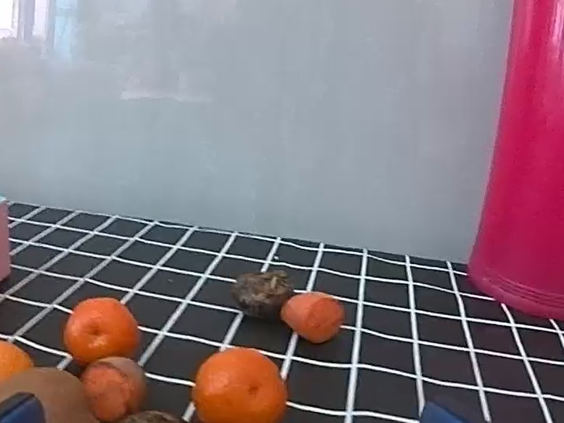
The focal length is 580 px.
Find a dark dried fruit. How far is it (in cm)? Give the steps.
Location: (259, 293)
Opposite edges: (234, 299), (293, 292)
Span in pixels = √((293 − 234)² + (299 − 292)²) = 59 px
Real span ≈ 3.9 cm
Distance from the camera = focal length × real span ÷ span in pixels = 580 × 3.9 ÷ 59 = 38.3 cm
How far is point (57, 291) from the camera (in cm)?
39.3
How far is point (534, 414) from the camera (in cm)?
29.3
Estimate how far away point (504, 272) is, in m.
0.44
